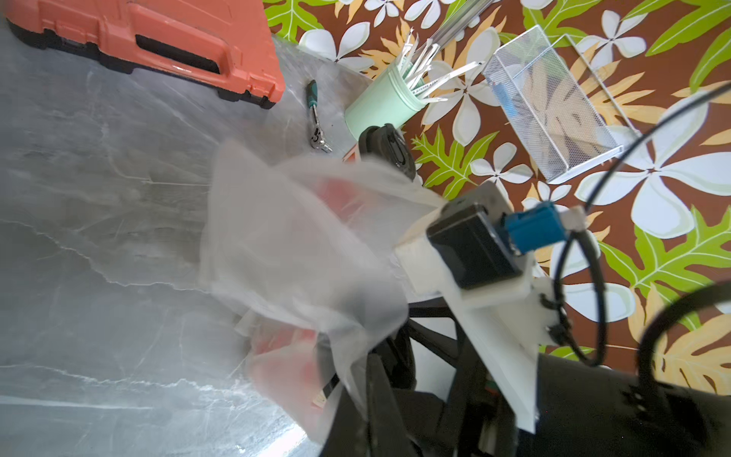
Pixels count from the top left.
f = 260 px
is the point at <247, 17> further away than 60 cm from cam
no
does the camera sit more than 40 cm from the point at <459, 150>
yes
So how far away from us is the point at <117, 400> in this picture, in centimetres? Reply in plain English.
21.5 cm.
From this vantage point, how far off is the point at <374, 123>, in centimetres? Reply in plain English.
Its depth is about 54.6 cm.
So how far away from us is the point at <91, 88> in this picture, in centimetres? Reply in plain English.
Roughly 27.4 cm from the viewpoint.
